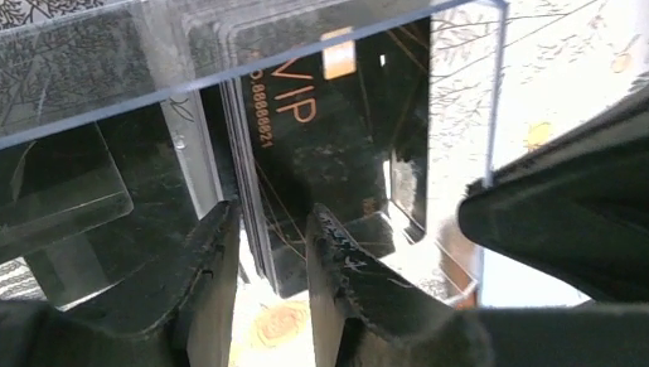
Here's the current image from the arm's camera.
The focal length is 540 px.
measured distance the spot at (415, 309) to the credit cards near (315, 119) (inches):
2.7
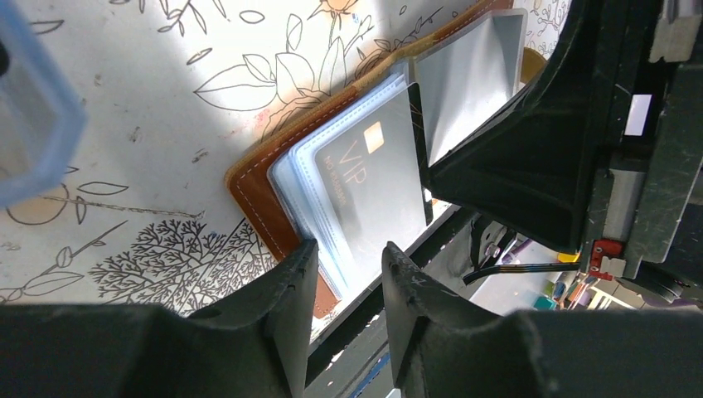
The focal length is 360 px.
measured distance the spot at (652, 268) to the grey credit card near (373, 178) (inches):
8.9
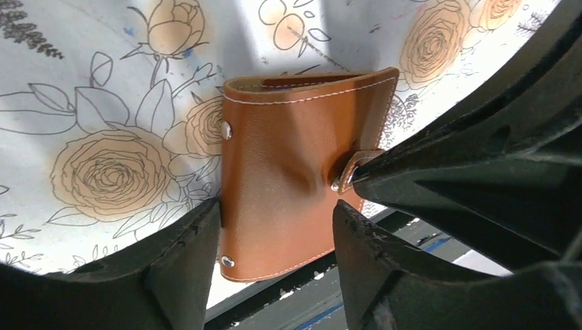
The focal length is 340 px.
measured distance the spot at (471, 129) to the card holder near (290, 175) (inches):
2.6
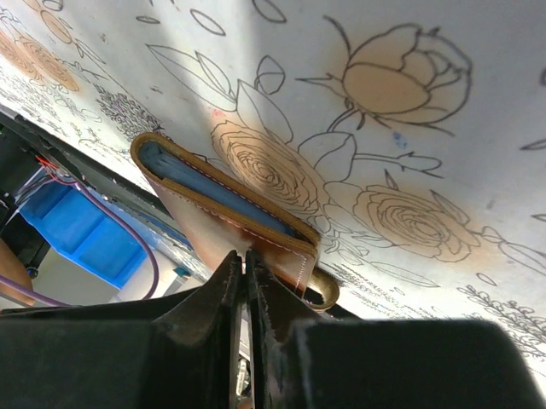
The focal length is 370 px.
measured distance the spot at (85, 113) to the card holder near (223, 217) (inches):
3.9
